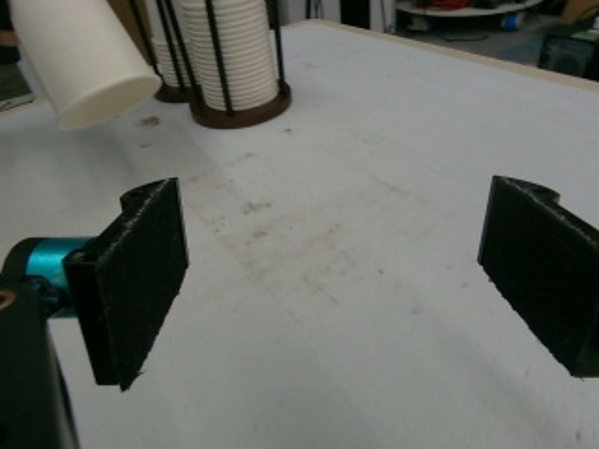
Q: In this image, which is closer: the cup at column 81, row 57 or the spot at column 452, row 124?
A: That's the cup at column 81, row 57.
Q: I'd like the distance from the camera to the spot at column 453, row 191. Use mm.
A: That's 277 mm.
Q: How far is the spot at column 208, row 47 from where the picture was taken in mm?
A: Roughly 360 mm from the viewpoint.
Q: Depth reading at the spot at column 594, row 223 in mm?
A: Roughly 239 mm from the viewpoint.
Q: How far away does the spot at column 287, row 72 sit from the point where this was shot in mm?
A: The spot at column 287, row 72 sits about 492 mm away.
